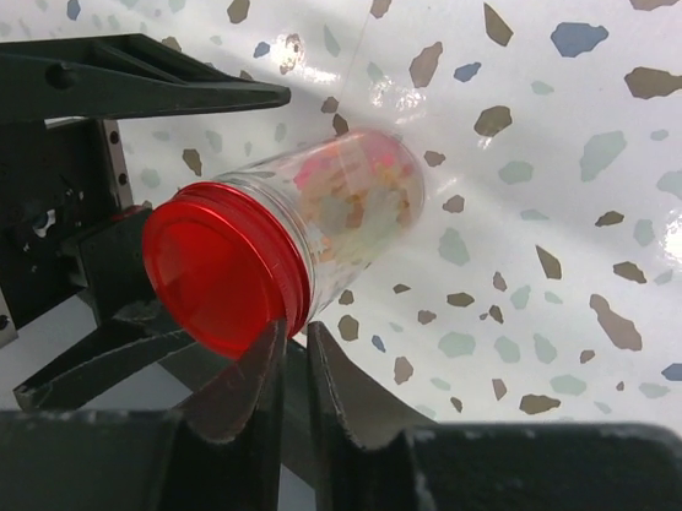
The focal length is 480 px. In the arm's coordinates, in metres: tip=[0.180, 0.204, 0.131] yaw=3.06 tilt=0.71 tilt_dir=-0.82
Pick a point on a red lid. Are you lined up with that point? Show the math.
Red lid: pixel (225, 268)
Going straight down, the gripper lands at: (320, 308)
Error right in the picture ~ -0.023 m
Error up in the picture ~ 0.017 m
Picture right, in the arm's axes = (cos(yaw), sin(yaw)) = (cos(3.06), sin(3.06)) = (-0.997, 0.082)
Picture up, in the arm's axes = (-sin(yaw), cos(yaw)) = (-0.082, -0.997)
Move = error right * picture right + error up * picture up = -0.023 * (-0.997, 0.082) + 0.017 * (-0.082, -0.997) = (0.022, -0.019) m
Goal = tip + move = (0.180, 0.204) + (0.022, -0.019) = (0.202, 0.185) m
Length of the move = sqrt(0.022**2 + (-0.019)**2) = 0.029 m
Lined up (within 0.02 m)? 0.029 >= 0.02, so no
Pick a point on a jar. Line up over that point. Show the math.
Jar: pixel (255, 245)
Going straight down, the gripper lands at: (320, 308)
Error right in the picture ~ -0.011 m
Error up in the picture ~ 0.027 m
Picture right, in the arm's axes = (cos(yaw), sin(yaw)) = (cos(3.06), sin(3.06)) = (-0.997, 0.082)
Picture up, in the arm's axes = (-sin(yaw), cos(yaw)) = (-0.082, -0.997)
Move = error right * picture right + error up * picture up = -0.011 * (-0.997, 0.082) + 0.027 * (-0.082, -0.997) = (0.009, -0.028) m
Goal = tip + move = (0.180, 0.204) + (0.009, -0.028) = (0.189, 0.176) m
Length of the move = sqrt(0.009**2 + (-0.028)**2) = 0.029 m
Lined up already (within 0.02 m)? 0.029 >= 0.02, so no
